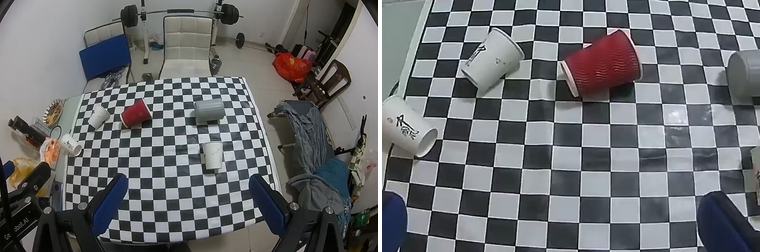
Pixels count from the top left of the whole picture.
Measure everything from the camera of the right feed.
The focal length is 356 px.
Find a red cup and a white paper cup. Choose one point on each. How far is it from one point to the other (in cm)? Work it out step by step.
Red cup: pixel (601, 63), depth: about 53.0 cm
White paper cup: pixel (491, 60), depth: about 55.6 cm
Offset in the image plane: about 16.9 cm
Depth offset = 55.6 - 53.0 = 2.6 cm
Straight-line distance = sqrt(offset in the image plane^2 + depth offset^2) = sqrt(16.9^2 + 2.6^2) = 17.1 cm
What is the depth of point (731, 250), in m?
0.08
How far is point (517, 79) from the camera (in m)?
0.60
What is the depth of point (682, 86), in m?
0.58
